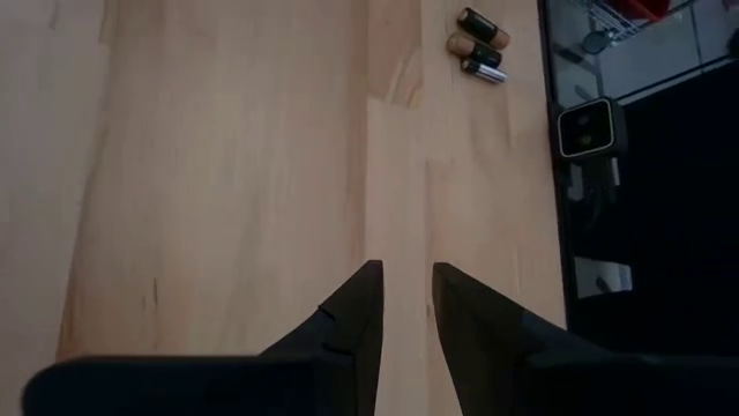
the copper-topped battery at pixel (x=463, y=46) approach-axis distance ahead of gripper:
221 millimeters.
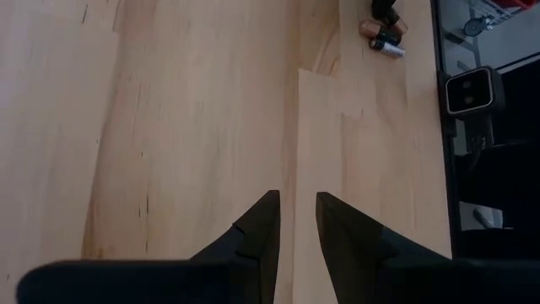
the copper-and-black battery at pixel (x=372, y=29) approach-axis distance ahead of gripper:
212 millimeters.
